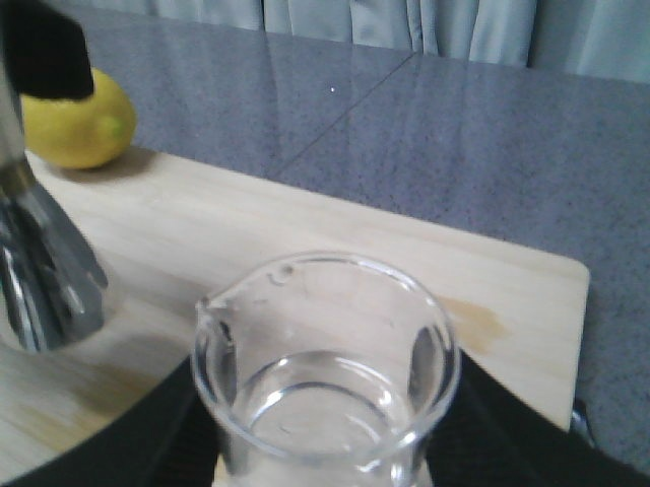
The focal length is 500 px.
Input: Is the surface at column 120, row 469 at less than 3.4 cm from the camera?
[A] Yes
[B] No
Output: [B]
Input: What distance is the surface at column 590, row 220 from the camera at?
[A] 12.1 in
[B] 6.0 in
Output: [A]
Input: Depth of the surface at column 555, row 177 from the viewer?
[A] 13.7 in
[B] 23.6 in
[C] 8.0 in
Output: [A]
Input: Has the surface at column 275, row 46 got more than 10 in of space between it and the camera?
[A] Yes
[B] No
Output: [A]
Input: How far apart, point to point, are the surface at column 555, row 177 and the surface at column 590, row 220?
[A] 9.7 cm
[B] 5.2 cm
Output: [B]
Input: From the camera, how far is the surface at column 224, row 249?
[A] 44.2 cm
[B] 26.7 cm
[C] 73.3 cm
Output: [B]
